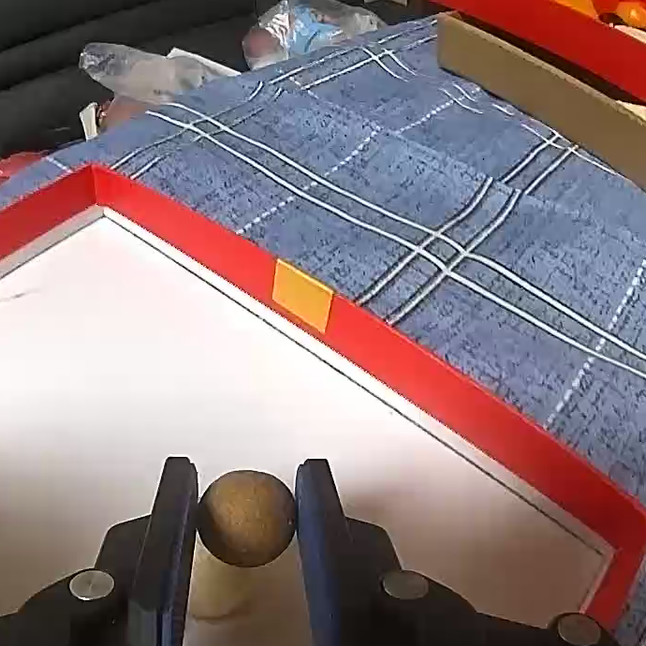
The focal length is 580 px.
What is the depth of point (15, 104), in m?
0.902
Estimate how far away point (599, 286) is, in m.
0.215
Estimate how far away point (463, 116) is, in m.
0.317
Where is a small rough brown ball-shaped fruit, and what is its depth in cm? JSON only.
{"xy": [247, 509], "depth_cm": 11.0}
